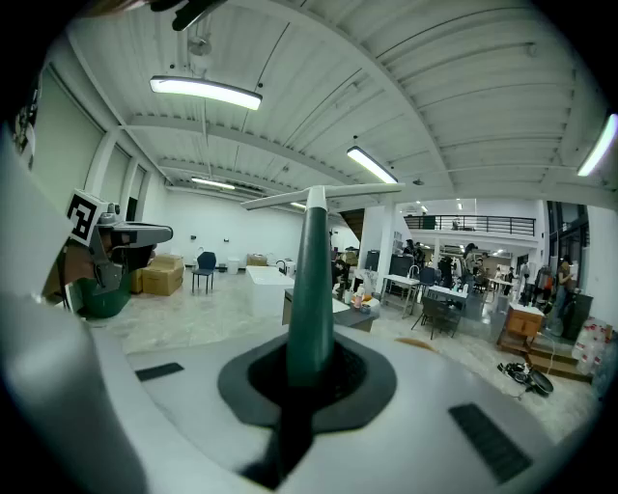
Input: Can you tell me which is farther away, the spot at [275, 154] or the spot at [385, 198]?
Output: the spot at [385, 198]
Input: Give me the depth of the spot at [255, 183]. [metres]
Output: 3.60 m
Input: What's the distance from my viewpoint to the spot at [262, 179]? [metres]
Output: 3.68 m
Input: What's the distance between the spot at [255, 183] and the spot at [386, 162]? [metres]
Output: 3.17 m
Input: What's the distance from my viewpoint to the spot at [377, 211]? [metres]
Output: 4.47 m
